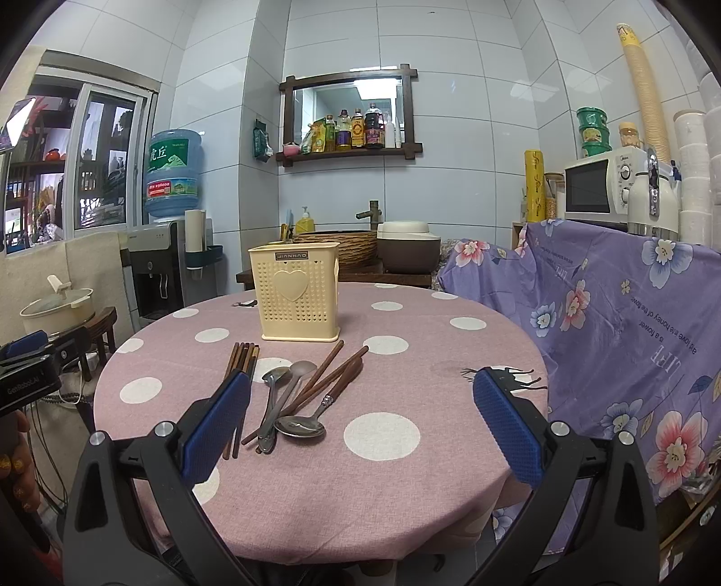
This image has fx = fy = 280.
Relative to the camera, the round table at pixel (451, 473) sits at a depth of 0.182 m.
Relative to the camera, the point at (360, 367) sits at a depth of 0.359 m.
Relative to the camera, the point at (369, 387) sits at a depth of 0.320 m.
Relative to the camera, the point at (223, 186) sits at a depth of 1.083 m.
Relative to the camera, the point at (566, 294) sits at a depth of 0.745 m.
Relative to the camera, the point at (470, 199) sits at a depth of 1.324 m.
